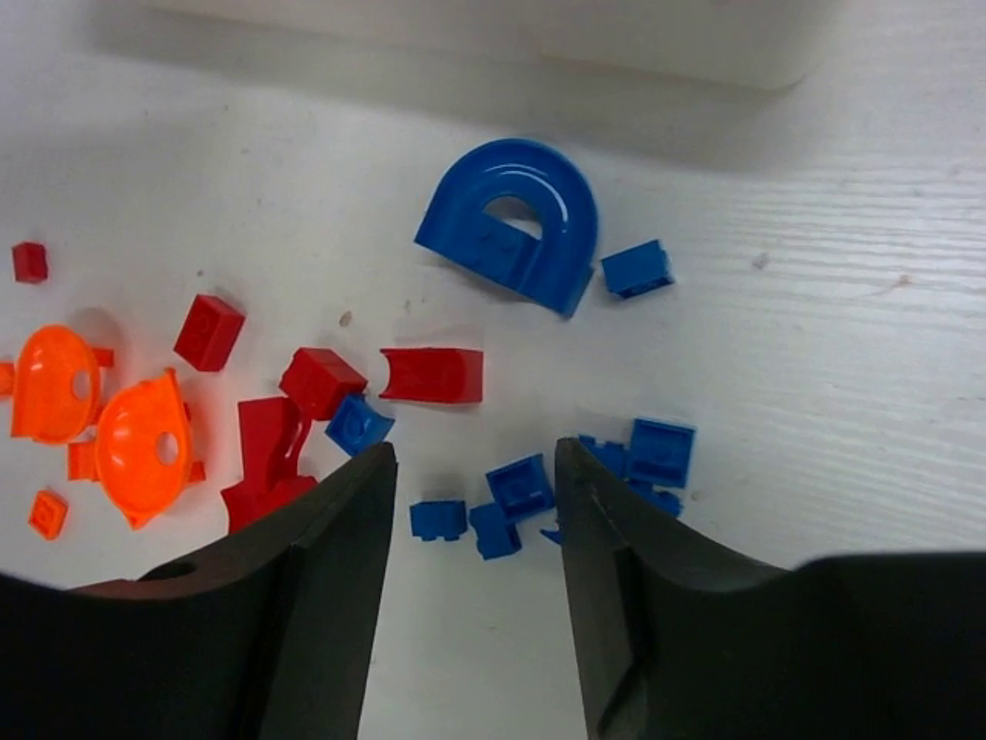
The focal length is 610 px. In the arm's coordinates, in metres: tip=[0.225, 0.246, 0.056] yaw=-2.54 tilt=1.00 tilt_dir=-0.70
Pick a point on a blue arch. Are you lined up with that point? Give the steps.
Blue arch: pixel (549, 269)
Going straight down, the gripper lands at: (524, 446)
Gap right in the image ≈ 0.012 m
Gap up in the image ≈ 0.049 m
Image right, in the arm's axes = (cos(yaw), sin(yaw)) = (cos(-2.54), sin(-2.54)) = (-0.824, -0.566)
Image up, in the arm's axes = (-sin(yaw), cos(yaw)) = (0.566, -0.824)
Move = gap right × image right + gap up × image up = 0.012 × (-0.824, -0.566) + 0.049 × (0.566, -0.824) = (0.018, -0.047) m
Goal = tip + move = (0.225, 0.246) + (0.018, -0.047) = (0.243, 0.199) m
Distance to move = √(0.018² + (-0.047)²) = 0.050 m
Lined up (within 0.02 m)? 0.050 ≥ 0.02, so no
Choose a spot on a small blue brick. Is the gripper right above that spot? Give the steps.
Small blue brick: pixel (638, 270)
Going straight down, the gripper lands at: (524, 446)
Gap right in the image ≈ 0.037 m
Gap up in the image ≈ 0.045 m
Image right, in the arm's axes = (cos(yaw), sin(yaw)) = (cos(-2.54), sin(-2.54)) = (-0.824, -0.566)
Image up, in the arm's axes = (-sin(yaw), cos(yaw)) = (0.566, -0.824)
Move = gap right × image right + gap up × image up = 0.037 × (-0.824, -0.566) + 0.045 × (0.566, -0.824) = (-0.005, -0.058) m
Goal = tip + move = (0.225, 0.246) + (-0.005, -0.058) = (0.220, 0.188) m
Distance to move = √((-0.005)² + (-0.058)²) = 0.058 m
Lined up (within 0.02 m)? 0.058 ≥ 0.02, so no
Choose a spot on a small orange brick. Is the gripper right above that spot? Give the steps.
Small orange brick: pixel (50, 509)
Going straight down, the gripper lands at: (524, 446)
Gap right in the image ≈ -0.218 m
Gap up in the image ≈ -0.029 m
Image right, in the arm's axes = (cos(yaw), sin(yaw)) = (cos(-2.54), sin(-2.54)) = (-0.824, -0.566)
Image up, in the arm's axes = (-sin(yaw), cos(yaw)) = (0.566, -0.824)
Move = gap right × image right + gap up × image up = -0.218 × (-0.824, -0.566) + (-0.029) × (0.566, -0.824) = (0.163, 0.147) m
Goal = tip + move = (0.225, 0.246) + (0.163, 0.147) = (0.388, 0.393) m
Distance to move = √(0.163² + 0.147²) = 0.219 m
Lined up (within 0.02 m)? 0.219 ≥ 0.02, so no
